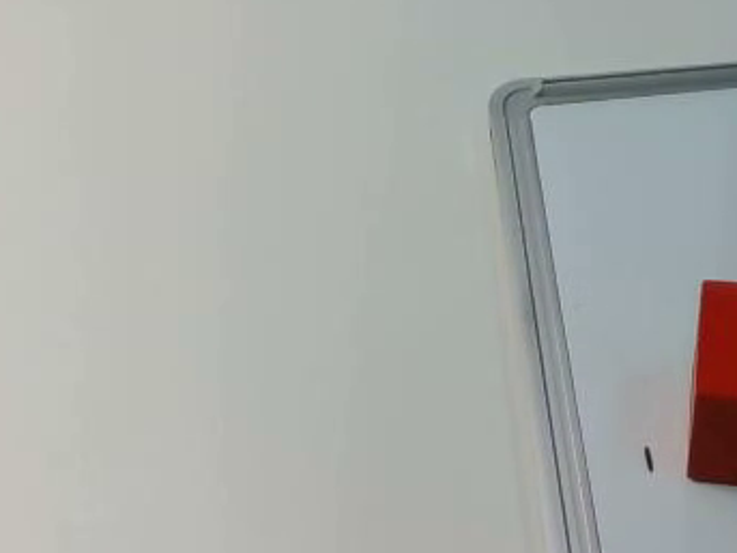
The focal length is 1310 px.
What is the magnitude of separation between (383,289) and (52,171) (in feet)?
0.55

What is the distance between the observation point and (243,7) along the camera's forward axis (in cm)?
66.0

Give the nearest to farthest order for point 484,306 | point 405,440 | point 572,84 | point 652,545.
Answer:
point 652,545
point 405,440
point 484,306
point 572,84

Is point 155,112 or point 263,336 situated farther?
point 155,112

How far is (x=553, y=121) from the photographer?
57.8 cm

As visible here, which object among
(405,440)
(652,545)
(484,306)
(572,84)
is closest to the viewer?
(652,545)

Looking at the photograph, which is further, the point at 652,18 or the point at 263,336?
the point at 652,18

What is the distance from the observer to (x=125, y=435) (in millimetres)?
485

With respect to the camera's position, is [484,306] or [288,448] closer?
[288,448]

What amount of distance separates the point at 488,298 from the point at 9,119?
24.7cm

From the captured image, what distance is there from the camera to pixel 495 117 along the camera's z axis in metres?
0.58

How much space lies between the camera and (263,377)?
1.632ft

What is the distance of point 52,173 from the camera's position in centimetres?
58.7

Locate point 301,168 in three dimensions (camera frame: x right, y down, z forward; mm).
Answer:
(-29, -47, 576)

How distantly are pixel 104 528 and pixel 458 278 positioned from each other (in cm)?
16.6

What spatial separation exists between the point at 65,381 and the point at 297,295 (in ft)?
0.31

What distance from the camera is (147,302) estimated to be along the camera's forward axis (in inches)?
20.85

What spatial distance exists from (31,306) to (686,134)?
0.28 m

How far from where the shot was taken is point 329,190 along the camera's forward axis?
1.852 ft

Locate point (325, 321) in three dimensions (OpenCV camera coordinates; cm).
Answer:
(-1.7, 1.8, 51.4)

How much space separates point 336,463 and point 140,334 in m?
0.10

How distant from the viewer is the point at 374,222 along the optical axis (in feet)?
1.80

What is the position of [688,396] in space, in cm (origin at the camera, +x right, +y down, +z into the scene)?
(11.5, 4.3, 46.8)
